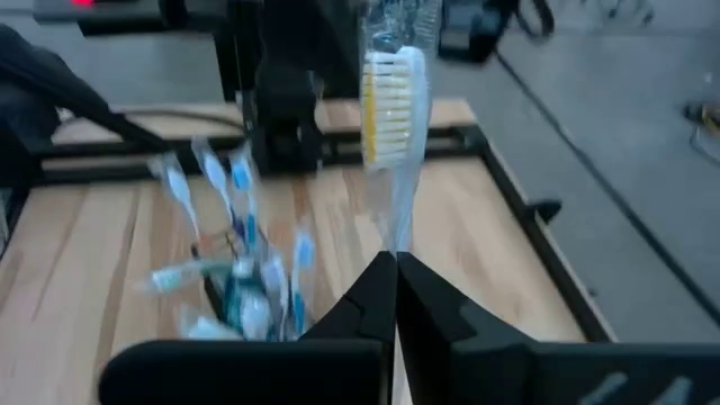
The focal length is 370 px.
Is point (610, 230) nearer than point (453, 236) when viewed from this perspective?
No

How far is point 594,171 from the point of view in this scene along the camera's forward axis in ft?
6.964

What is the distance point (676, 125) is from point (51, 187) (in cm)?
339.1

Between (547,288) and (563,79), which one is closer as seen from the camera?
(547,288)

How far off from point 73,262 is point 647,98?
138.11 inches

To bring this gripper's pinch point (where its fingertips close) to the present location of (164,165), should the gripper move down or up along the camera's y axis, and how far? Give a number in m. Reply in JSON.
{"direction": "up", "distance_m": 0.053}

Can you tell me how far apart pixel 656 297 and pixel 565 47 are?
7.625 ft

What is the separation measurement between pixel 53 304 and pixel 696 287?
2307 millimetres

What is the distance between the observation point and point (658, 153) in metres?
2.307

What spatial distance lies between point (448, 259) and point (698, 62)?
417.2 cm

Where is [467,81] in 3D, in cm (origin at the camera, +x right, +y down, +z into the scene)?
(75.4, -85.9, 256.7)

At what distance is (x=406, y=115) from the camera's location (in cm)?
10.5

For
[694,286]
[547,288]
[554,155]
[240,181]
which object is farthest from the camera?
[554,155]

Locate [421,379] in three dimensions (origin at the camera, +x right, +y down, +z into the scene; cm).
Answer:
(1.3, 3.7, 7.6)

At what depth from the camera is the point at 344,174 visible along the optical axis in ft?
2.026

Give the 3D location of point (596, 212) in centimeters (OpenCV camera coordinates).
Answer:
(125.0, 4.6, 191.7)

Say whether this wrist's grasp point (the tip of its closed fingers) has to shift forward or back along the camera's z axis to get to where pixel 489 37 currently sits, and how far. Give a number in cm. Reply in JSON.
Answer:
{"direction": "forward", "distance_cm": 10.2}

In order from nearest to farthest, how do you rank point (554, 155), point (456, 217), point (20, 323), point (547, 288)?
point (20, 323) → point (547, 288) → point (456, 217) → point (554, 155)

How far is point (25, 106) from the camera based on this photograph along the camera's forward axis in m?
0.531

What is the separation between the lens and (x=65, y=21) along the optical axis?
2.256ft

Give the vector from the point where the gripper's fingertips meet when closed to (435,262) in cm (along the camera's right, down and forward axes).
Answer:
(9.9, 6.8, 42.3)

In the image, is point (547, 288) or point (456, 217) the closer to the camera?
point (547, 288)

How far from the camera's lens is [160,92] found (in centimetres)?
191.4

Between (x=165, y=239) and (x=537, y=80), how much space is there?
286.9 centimetres

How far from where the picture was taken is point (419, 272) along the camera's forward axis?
3.48 inches

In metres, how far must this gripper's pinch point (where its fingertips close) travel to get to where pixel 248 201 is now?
0.301

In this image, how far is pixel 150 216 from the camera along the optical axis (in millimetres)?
514
